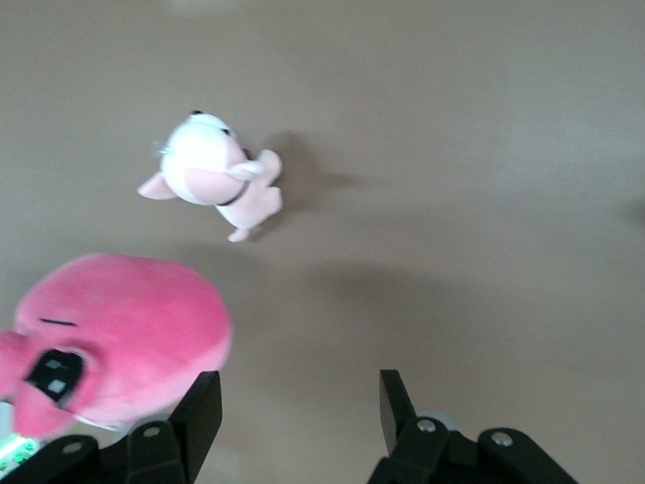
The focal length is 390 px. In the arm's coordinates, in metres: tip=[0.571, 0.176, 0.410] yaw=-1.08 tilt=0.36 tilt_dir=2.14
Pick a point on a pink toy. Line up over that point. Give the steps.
Pink toy: pixel (117, 333)
Going straight down, the gripper lands at: (419, 245)
Error right in the picture ≈ -0.165 m
Error up in the picture ≈ -0.017 m
Picture right, in the arm's axes = (cos(yaw), sin(yaw)) = (cos(-1.08), sin(-1.08)) = (0.471, -0.882)
Picture up, in the arm's axes = (-sin(yaw), cos(yaw)) = (0.882, 0.471)
Move = error right · picture right + error up · picture up = -0.165 · (0.471, -0.882) + (-0.017) · (0.882, 0.471) = (-0.093, 0.138) m
New position = tip + move = (0.571, 0.176) + (-0.093, 0.138) = (0.478, 0.314) m
Distance to move = √((-0.093)² + 0.138²) = 0.166 m
Lined up before the move (within 0.02 m)? 0.166 ≥ 0.02, so no
